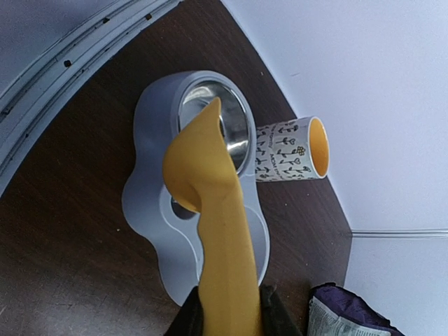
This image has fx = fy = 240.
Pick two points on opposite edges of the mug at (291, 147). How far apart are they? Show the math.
Real size ~ 8.3 cm
Edges: (290, 120), (293, 180)
Apparent size = sqrt((293 - 290)**2 + (180 - 120)**2) = 60 px
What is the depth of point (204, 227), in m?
0.10
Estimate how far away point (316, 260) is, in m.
0.60
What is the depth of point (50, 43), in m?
0.16
